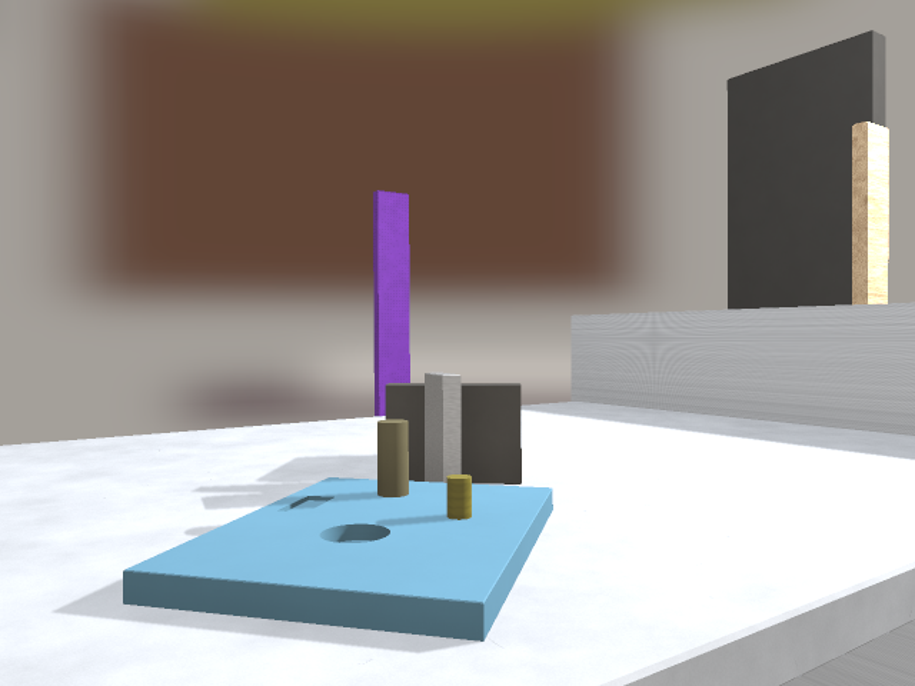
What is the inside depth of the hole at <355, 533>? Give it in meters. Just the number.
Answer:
0.009
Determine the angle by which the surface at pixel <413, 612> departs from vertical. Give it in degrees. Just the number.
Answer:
0
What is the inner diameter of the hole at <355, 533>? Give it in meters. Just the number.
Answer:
0.036
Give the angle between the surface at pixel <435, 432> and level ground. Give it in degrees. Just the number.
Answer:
90
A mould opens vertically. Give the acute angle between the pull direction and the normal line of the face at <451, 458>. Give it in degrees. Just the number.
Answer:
90
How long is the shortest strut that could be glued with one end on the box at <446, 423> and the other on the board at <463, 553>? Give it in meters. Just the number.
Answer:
0.024
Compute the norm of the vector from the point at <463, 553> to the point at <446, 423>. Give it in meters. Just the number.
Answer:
0.193
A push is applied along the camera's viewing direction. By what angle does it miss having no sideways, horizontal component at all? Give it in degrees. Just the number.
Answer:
89
